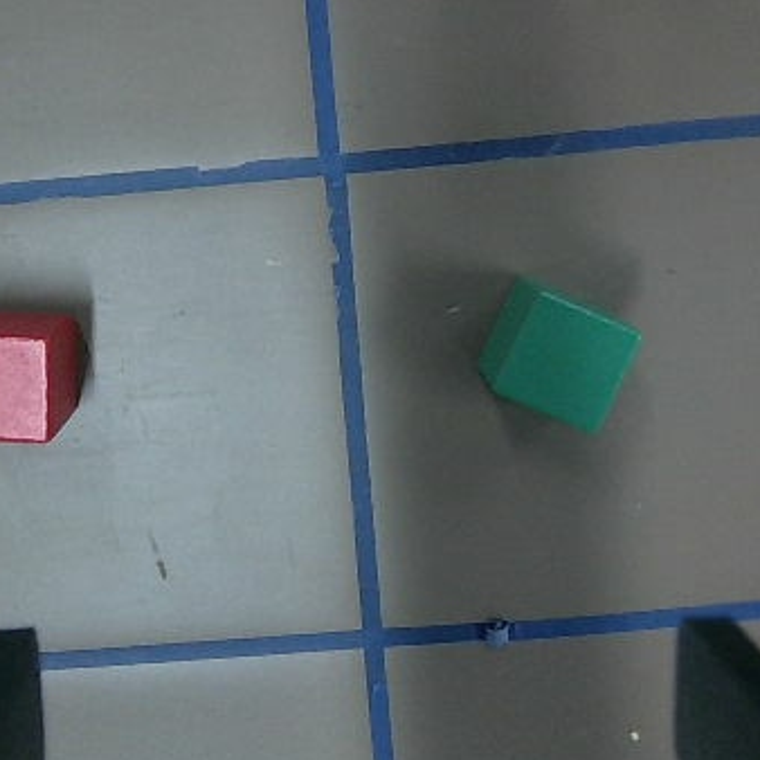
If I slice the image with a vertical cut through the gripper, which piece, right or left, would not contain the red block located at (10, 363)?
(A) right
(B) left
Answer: A
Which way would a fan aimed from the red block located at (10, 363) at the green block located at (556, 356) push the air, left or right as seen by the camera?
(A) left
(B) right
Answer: B
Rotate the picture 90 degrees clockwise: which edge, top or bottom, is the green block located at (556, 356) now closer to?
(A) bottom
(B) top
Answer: A
